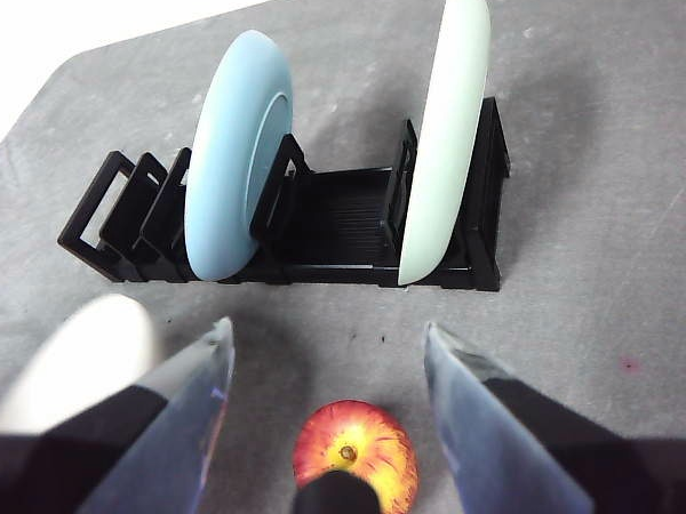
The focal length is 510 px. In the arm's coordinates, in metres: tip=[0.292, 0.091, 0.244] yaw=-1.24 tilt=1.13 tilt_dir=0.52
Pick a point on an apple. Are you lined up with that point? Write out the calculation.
Apple: at (355, 451)
Going straight down, the gripper lands: below the picture
Offset right in the picture ~ -0.051 m
Offset up in the picture ~ 0.034 m
Picture right, in the arm's axes = (cos(yaw), sin(yaw)) = (cos(-1.24), sin(-1.24)) = (0.325, -0.946)
Picture up, in the arm's axes = (-sin(yaw), cos(yaw)) = (0.946, 0.325)
Move = offset right * picture right + offset up * picture up = -0.051 * (0.325, -0.946) + 0.034 * (0.946, 0.325) = (0.016, 0.059) m
New position = tip + move = (0.292, 0.091) + (0.016, 0.059) = (0.308, 0.150) m
Distance to move = sqrt(0.016**2 + 0.059**2) = 0.061 m
Lined up (within 0.02 m)? 0.061 >= 0.02, so no
